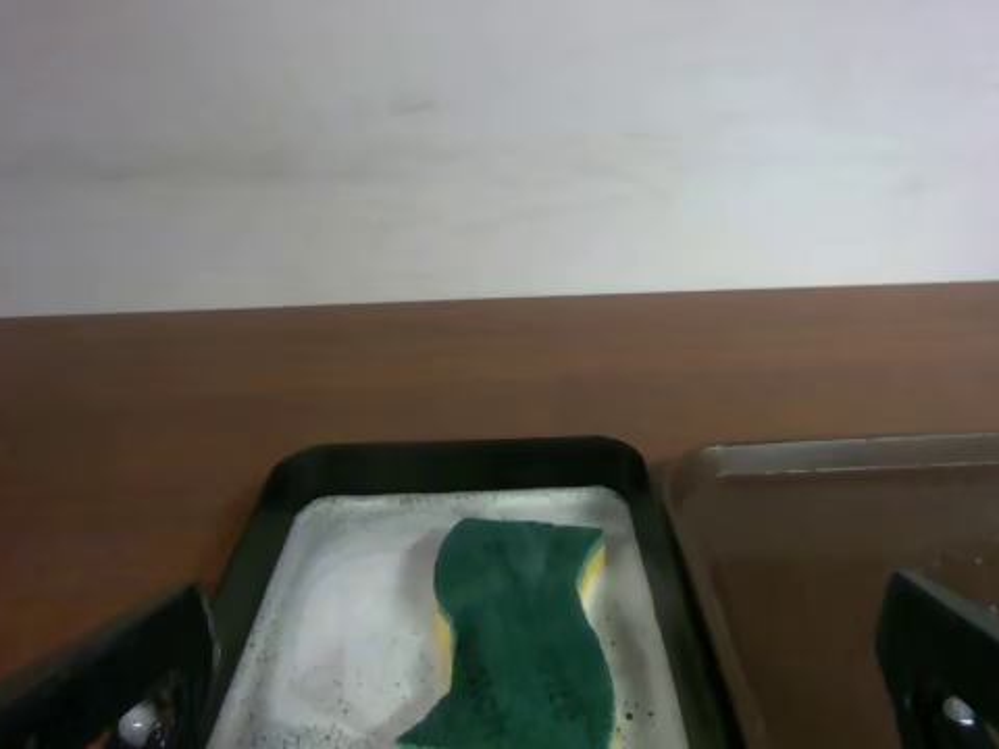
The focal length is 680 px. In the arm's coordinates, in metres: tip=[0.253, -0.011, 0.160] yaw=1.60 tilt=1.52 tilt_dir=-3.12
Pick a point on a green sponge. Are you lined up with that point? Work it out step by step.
Green sponge: at (529, 700)
Spot straight below the gripper: below the image
Offset right in the image ~ -0.006 m
Offset up in the image ~ 0.081 m
Image right, in the arm's axes = (cos(yaw), sin(yaw)) = (cos(1.60), sin(1.60)) = (-0.029, 1.000)
Image up, in the arm's axes = (-sin(yaw), cos(yaw)) = (-1.000, -0.029)
Move = offset right * image right + offset up * image up = -0.006 * (-0.029, 1.000) + 0.081 * (-1.000, -0.029) = (-0.081, -0.008) m
Target = tip + move = (0.253, -0.011) + (-0.081, -0.008) = (0.172, -0.019) m
Distance to move = sqrt((-0.081)**2 + (-0.008)**2) = 0.081 m
Lined up (within 0.02 m)? 0.081 >= 0.02, so no
